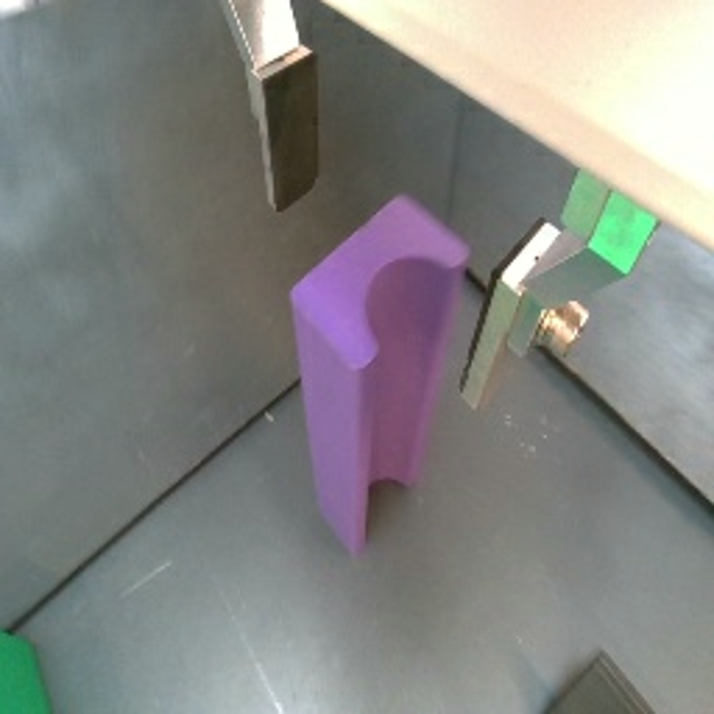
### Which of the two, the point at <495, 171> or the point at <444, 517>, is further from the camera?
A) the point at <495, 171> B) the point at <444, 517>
A) the point at <495, 171>

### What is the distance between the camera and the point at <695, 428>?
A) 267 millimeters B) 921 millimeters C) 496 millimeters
A) 267 millimeters

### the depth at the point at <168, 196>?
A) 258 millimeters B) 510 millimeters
A) 258 millimeters

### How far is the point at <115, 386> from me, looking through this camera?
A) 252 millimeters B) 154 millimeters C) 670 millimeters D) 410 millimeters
A) 252 millimeters

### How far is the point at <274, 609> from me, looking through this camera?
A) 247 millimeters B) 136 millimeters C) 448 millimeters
A) 247 millimeters

